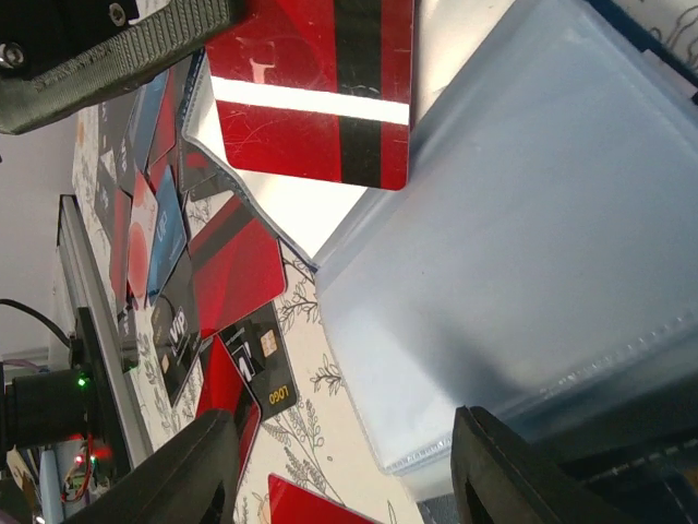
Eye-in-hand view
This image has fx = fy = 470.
**Question:** With equal real widths, which would appear narrower in the image: the red credit card at (311, 62) or the black card at (253, 341)?
**Answer:** The black card.

**Question:** To bring the camera into contact with one of the black card at (253, 341) or the red credit card at (311, 62), which needs less travel?
**Answer:** The red credit card.

**Question:** For a loop over y counting down from height-1 in top-left-origin pixel coordinates, which is reached first, the black card at (253, 341) or the red credit card at (311, 62)?
**Answer:** The black card.

